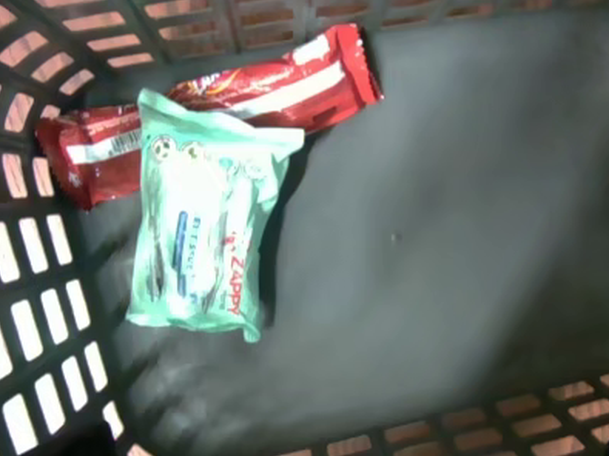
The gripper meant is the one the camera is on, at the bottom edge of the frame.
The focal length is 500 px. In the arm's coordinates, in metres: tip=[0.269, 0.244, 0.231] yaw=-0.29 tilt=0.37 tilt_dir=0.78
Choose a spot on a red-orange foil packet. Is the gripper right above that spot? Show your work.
Red-orange foil packet: at (304, 91)
Going straight down, the gripper lands at: (292, 279)
Gap right in the picture ≈ 0.004 m
Gap up in the picture ≈ 0.105 m
Picture right, in the arm's axes = (cos(yaw), sin(yaw)) = (cos(-0.29), sin(-0.29)) = (0.958, -0.286)
Picture up, in the arm's axes = (-sin(yaw), cos(yaw)) = (0.286, 0.958)
Move = gap right × picture right + gap up × picture up = 0.004 × (0.958, -0.286) + 0.105 × (0.286, 0.958) = (0.034, 0.099) m
Target = tip + move = (0.269, 0.244) + (0.034, 0.099) = (0.303, 0.343) m
Distance to move = √(0.034² + 0.099²) = 0.105 m
Lined up (within 0.02 m)? 0.105 ≥ 0.02, so no
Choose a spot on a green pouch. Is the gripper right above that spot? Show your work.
Green pouch: at (216, 160)
Going straight down, the gripper lands at: (292, 279)
Gap right in the picture ≈ -0.039 m
Gap up in the picture ≈ 0.065 m
Picture right, in the arm's axes = (cos(yaw), sin(yaw)) = (cos(-0.29), sin(-0.29)) = (0.958, -0.286)
Picture up, in the arm's axes = (-sin(yaw), cos(yaw)) = (0.286, 0.958)
Move = gap right × picture right + gap up × picture up = -0.039 × (0.958, -0.286) + 0.065 × (0.286, 0.958) = (-0.019, 0.073) m
Target = tip + move = (0.269, 0.244) + (-0.019, 0.073) = (0.250, 0.317) m
Distance to move = √((-0.019)² + 0.073²) = 0.075 m
Lined up (within 0.02 m)? 0.075 ≥ 0.02, so no
